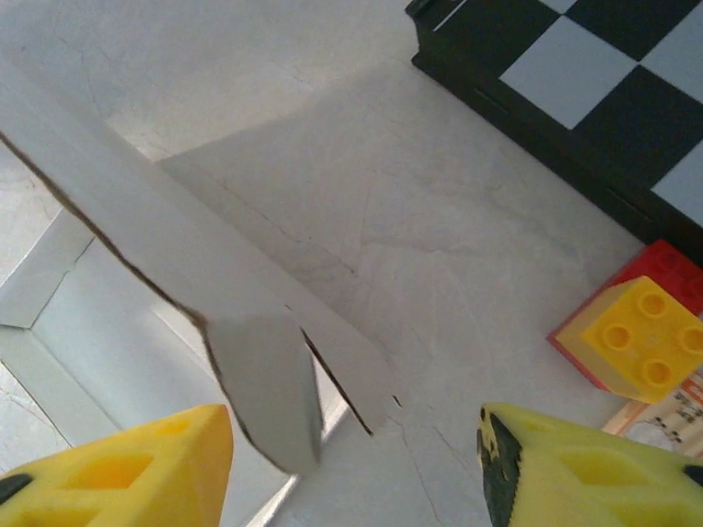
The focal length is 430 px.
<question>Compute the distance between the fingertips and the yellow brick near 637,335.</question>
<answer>Something like 4.4 inches.</answer>
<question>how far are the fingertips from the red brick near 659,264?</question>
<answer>The fingertips are 6.4 inches from the red brick near 659,264.</answer>
